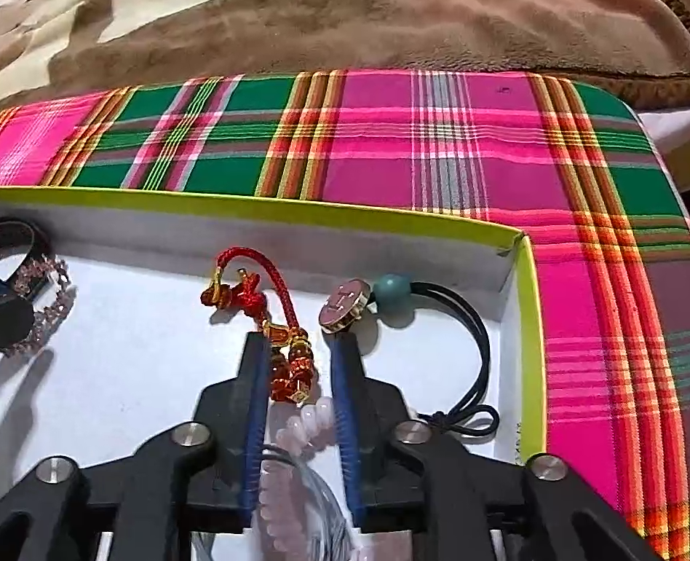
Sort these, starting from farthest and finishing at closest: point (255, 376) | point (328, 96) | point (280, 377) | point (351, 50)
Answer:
point (351, 50)
point (328, 96)
point (280, 377)
point (255, 376)

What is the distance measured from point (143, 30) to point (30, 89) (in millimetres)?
171

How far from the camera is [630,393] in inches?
5.16

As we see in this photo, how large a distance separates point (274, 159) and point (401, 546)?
175 mm

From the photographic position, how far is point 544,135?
0.211 m

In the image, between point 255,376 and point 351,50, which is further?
point 351,50

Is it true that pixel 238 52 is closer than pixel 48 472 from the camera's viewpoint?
No

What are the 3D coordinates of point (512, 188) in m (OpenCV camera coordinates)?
(0.076, -0.040, 0.189)

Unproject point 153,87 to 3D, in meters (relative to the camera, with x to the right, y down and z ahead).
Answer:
(-0.131, -0.132, 0.268)

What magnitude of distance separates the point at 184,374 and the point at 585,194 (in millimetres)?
186

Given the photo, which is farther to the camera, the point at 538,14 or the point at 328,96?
the point at 538,14

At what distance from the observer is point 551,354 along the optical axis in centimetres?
14.4

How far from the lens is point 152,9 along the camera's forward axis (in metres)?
0.510

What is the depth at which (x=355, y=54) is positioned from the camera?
1.255ft

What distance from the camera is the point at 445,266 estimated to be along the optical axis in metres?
0.149

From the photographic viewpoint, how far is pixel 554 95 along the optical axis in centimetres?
22.8

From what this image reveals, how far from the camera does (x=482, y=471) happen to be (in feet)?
0.247

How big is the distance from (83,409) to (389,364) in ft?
0.365

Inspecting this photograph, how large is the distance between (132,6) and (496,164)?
2.048 ft

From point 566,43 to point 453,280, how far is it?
38.6cm

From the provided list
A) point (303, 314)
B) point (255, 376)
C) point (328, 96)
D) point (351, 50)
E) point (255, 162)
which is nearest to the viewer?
point (255, 376)

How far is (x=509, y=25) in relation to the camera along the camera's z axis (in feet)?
1.261

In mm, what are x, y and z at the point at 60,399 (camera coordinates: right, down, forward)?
(-106, 48, 142)
